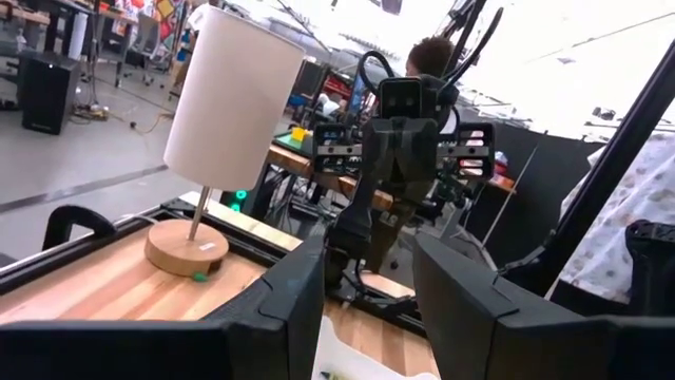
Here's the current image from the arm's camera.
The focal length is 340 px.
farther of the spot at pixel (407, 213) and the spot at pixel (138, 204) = spot at pixel (138, 204)
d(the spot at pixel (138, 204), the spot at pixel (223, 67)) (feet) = 7.5
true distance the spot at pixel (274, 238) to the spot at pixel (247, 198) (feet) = 4.6
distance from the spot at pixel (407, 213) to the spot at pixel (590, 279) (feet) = 4.4
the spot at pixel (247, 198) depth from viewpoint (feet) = 7.0
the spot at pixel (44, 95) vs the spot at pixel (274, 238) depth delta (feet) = 6.4
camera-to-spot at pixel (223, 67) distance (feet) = 1.6
